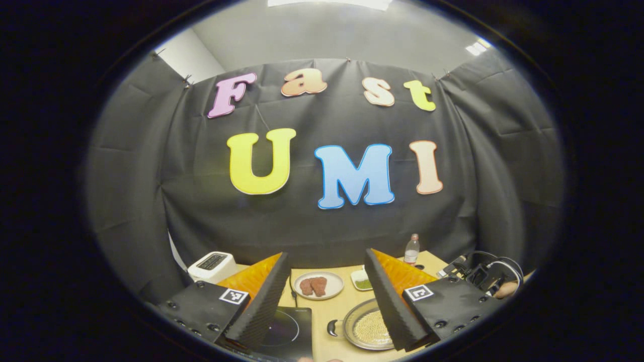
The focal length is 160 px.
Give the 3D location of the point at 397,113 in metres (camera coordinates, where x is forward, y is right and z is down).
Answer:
(0.768, 0.431, -0.453)

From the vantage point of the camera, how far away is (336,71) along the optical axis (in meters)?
0.764

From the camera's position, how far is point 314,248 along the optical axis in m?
0.751

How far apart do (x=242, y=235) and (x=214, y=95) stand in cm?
99.0

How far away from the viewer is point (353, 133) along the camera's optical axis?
0.753 meters

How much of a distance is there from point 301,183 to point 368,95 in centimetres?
66.8

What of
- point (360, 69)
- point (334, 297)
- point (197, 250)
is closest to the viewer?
point (334, 297)

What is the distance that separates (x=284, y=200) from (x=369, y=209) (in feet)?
1.362

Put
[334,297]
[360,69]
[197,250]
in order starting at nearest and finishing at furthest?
[334,297]
[197,250]
[360,69]

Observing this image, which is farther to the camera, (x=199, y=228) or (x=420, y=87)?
(x=420, y=87)

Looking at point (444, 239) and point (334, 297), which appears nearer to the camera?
point (334, 297)

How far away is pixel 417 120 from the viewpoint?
779 mm

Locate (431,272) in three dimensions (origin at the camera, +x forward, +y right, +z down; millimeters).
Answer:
(505, 511, 474)

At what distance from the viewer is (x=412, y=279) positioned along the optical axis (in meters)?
0.080

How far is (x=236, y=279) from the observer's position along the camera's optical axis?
0.282 ft

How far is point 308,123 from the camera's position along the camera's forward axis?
738 millimetres

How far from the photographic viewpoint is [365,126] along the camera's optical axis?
757 mm

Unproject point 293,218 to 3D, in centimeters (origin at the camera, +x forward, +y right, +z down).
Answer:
(73.6, -13.8, 19.3)

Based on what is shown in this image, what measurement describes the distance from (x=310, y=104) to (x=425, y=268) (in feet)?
3.631

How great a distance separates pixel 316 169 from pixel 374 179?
287mm

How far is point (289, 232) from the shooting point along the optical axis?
73.8 centimetres

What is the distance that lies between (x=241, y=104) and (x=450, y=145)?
51.93 inches

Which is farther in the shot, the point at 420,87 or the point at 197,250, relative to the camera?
the point at 420,87
